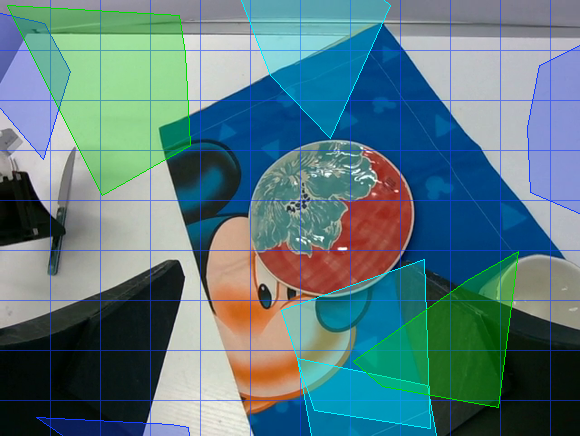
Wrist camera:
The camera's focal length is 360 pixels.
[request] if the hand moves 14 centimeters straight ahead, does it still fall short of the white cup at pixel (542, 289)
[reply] Nope.
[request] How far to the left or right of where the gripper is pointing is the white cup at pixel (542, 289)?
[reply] Right: 25 centimeters.
